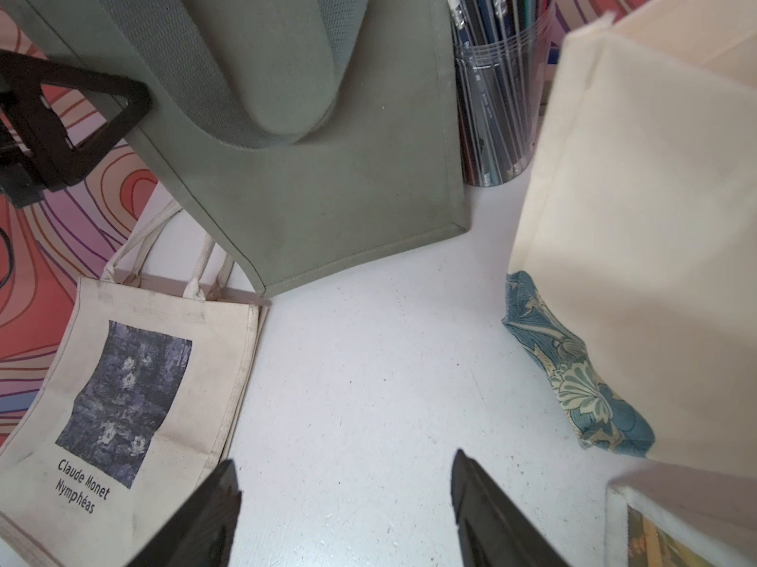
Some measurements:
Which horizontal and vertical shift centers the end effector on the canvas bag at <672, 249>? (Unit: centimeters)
10.7 cm right and 5.1 cm up, roughly.

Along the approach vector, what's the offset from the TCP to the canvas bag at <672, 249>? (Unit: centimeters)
About 4.2 cm, forward only.

